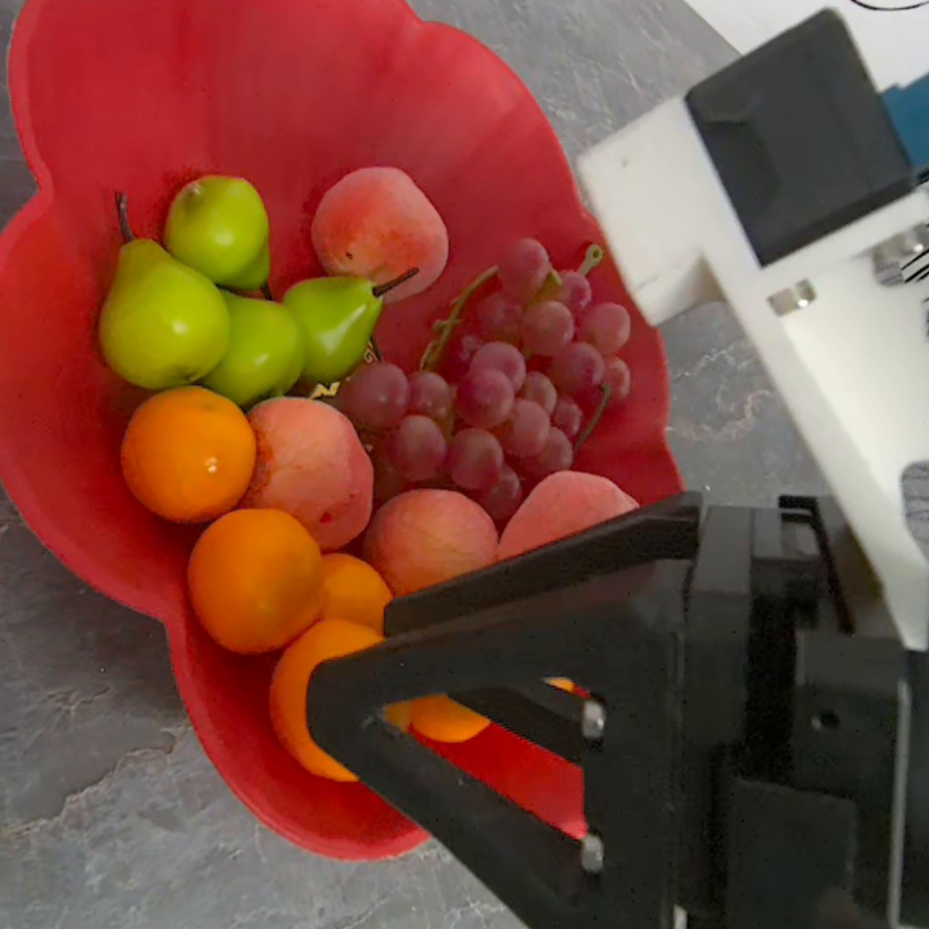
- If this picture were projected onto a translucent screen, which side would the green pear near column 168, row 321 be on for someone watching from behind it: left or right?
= right
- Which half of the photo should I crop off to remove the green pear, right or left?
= left
